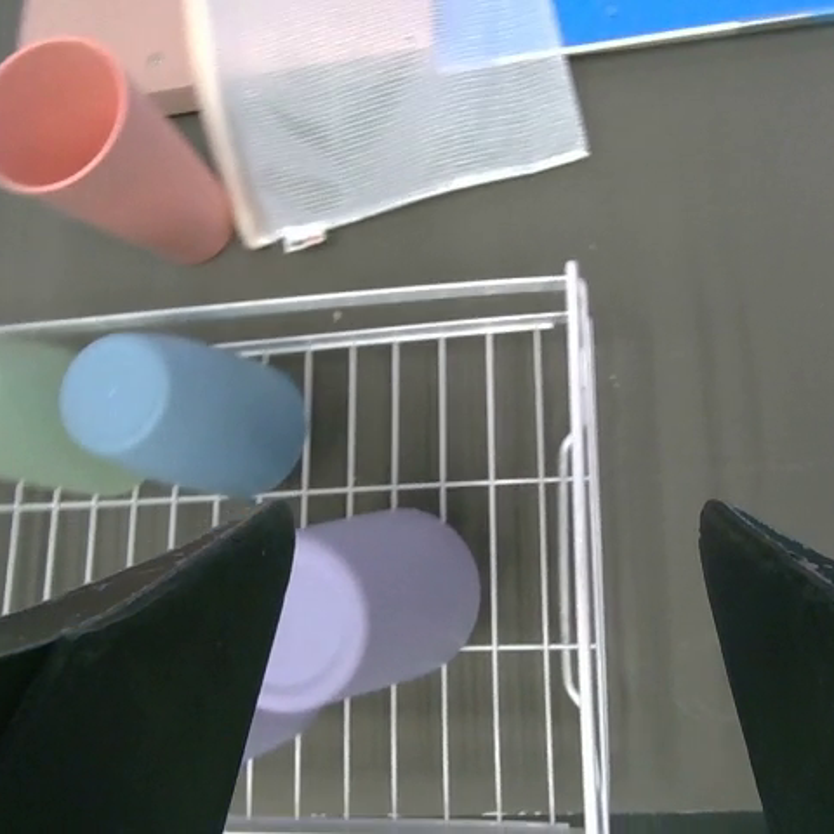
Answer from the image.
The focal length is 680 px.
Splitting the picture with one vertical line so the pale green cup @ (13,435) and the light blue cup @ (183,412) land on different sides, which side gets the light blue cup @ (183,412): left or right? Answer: right
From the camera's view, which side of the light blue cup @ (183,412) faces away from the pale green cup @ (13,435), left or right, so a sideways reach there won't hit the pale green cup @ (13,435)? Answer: right
